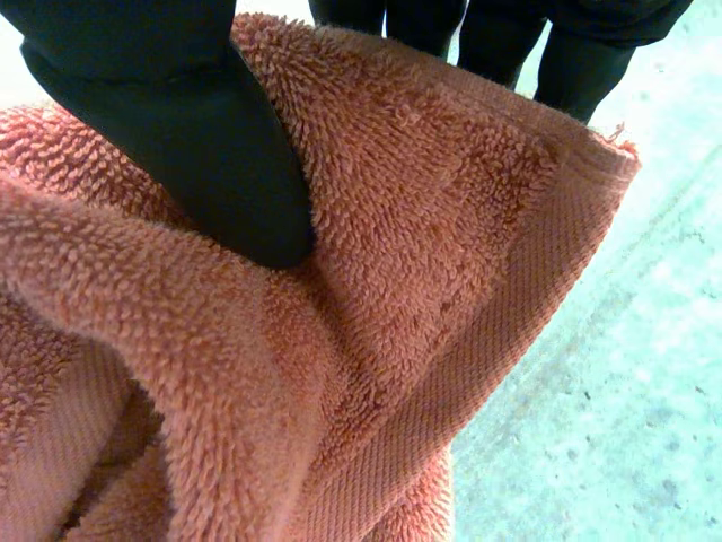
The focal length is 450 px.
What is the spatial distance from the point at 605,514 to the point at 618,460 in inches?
2.63

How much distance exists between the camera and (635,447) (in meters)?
0.519

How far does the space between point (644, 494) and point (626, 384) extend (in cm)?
12.4

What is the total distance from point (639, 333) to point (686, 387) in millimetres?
76

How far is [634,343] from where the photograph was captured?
52.8 cm

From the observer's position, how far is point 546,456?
1.810ft

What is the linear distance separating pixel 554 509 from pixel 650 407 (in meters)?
0.171

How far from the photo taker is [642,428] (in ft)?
1.699

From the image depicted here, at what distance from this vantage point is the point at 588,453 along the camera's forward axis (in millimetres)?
536

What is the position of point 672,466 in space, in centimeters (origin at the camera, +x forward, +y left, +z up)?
(50.4, -36.2, -22.9)

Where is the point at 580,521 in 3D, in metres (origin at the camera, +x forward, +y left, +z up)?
(0.532, -0.270, -0.307)

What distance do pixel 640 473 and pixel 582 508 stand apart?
0.079m

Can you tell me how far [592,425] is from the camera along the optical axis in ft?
1.761

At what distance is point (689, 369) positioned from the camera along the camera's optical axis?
507 mm

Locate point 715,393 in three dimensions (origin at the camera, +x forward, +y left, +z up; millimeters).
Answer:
(497, -405, -142)

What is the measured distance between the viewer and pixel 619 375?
53.1 centimetres

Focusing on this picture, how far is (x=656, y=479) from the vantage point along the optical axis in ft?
1.670
